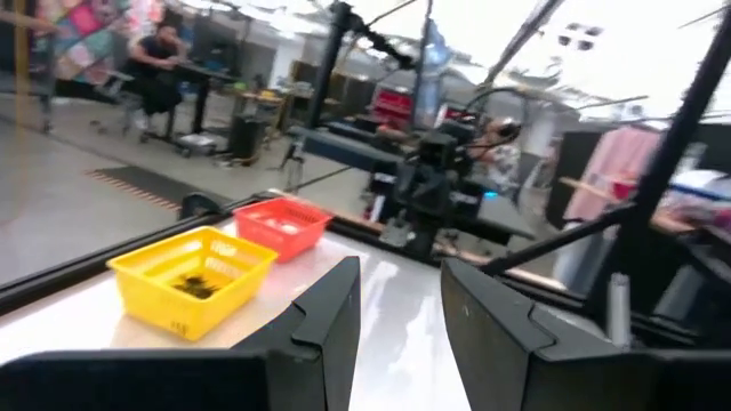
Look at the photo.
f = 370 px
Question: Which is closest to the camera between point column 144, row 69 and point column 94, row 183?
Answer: point column 94, row 183

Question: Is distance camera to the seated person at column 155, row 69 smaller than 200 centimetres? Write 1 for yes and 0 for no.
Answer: 0

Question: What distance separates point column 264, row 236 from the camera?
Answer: about 58 centimetres

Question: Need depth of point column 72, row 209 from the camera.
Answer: about 236 centimetres

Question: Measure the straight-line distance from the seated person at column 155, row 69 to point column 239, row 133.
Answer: about 107 centimetres

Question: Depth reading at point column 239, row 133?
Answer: about 440 centimetres

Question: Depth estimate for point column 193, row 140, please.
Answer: about 431 centimetres

